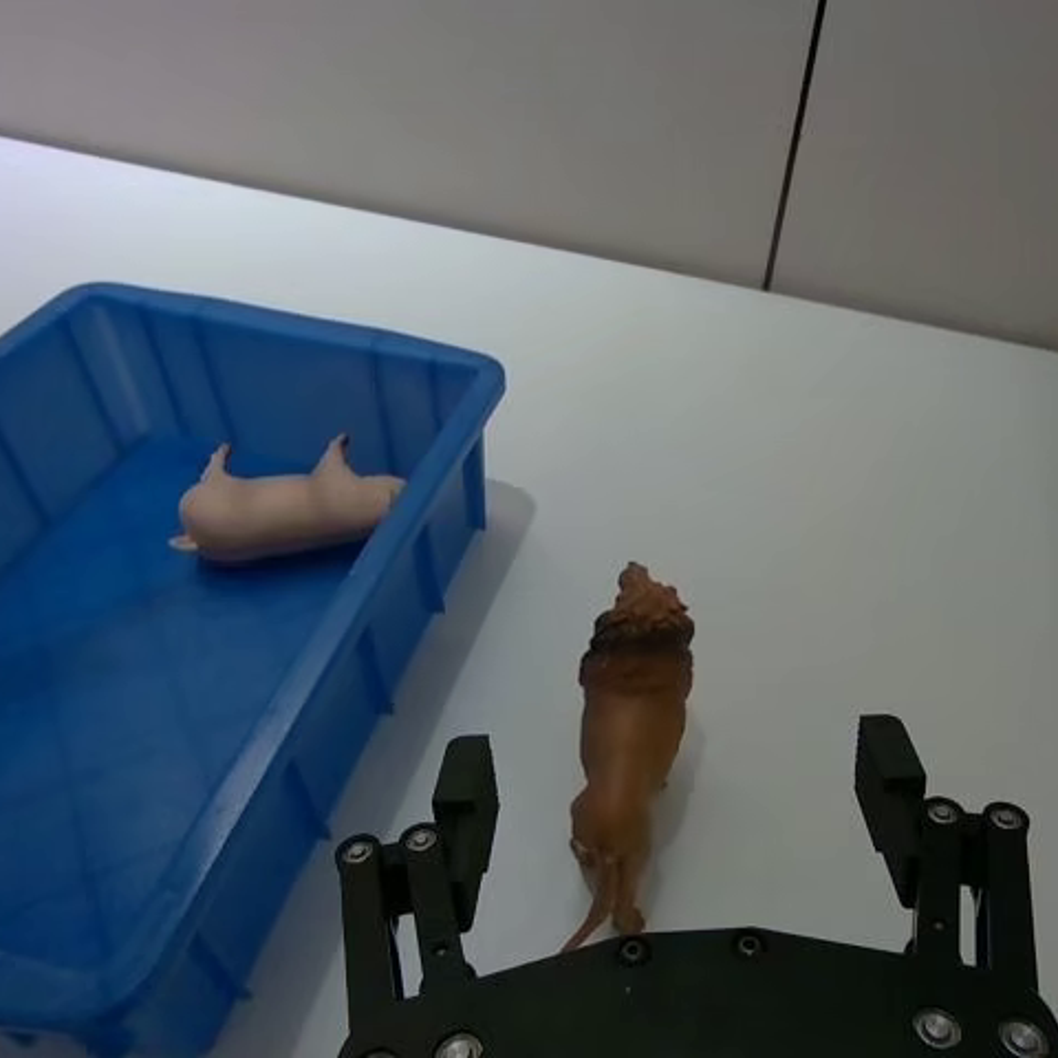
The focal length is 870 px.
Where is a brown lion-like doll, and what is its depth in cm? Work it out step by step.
Location: (629, 739)
Edge pixels: (605, 922), (649, 572)
Size in pixels = sqrt((649 - 605)**2 + (922 - 572)**2) = 353 px
True size ~ 9.8 cm
Depth = focal length * true size / size in pixels = 870 * 9.8 / 353 = 24.2 cm
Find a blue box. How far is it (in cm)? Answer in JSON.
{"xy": [82, 752], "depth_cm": 28.1}
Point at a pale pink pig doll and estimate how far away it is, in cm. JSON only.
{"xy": [287, 514], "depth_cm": 33.0}
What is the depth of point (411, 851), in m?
0.146
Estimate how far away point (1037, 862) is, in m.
0.281
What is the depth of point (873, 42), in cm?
44.1
